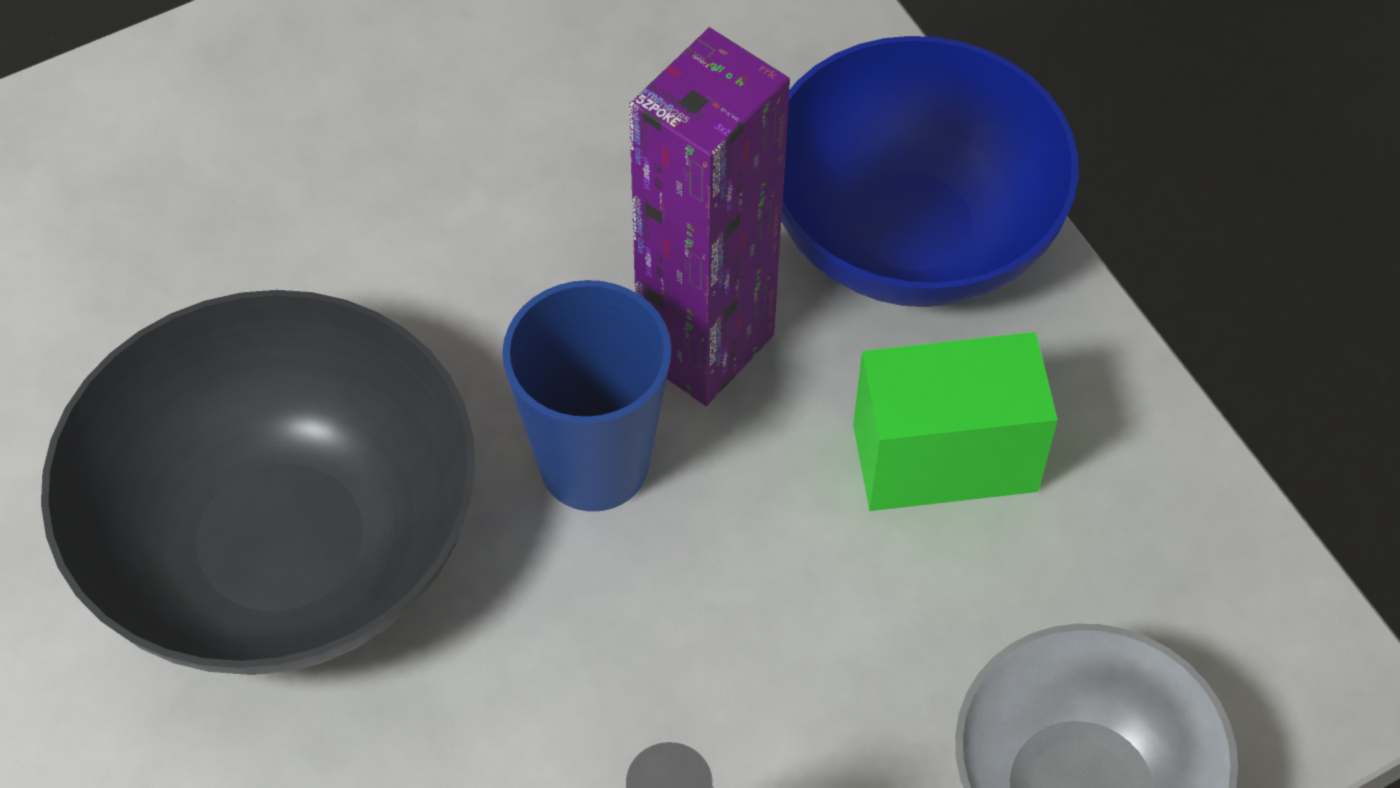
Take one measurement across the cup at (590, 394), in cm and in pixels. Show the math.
Actual span ≈ 6.4 cm
Edges: (521, 418), (668, 369)
Span in the image = √((668 − 521)² + (418 − 369)²) = 155 px
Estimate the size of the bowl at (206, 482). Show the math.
Actual span ≈ 17.3 cm
Edges: (42, 482), (472, 482)
Span in the image = 472 − 42 = 430 px
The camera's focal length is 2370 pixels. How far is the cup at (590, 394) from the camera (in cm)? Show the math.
Distance = focal length × actual span / span in the image = 2370 × 6.4 / 155 = 97.9 cm
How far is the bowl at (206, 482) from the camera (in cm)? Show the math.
Distance = focal length × actual span / span in the image = 2370 × 17.3 / 430 = 95.4 cm
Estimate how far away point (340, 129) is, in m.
1.126
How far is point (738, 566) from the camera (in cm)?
100.8
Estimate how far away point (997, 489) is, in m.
1.020
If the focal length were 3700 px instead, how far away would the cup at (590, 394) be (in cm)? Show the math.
Distance = focal length × actual span / span in the image = 3700 × 6.4 / 155 = 152.8 cm
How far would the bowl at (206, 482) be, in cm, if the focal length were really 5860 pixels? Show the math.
Distance = focal length × actual span / span in the image = 5860 × 17.3 / 430 = 235.8 cm
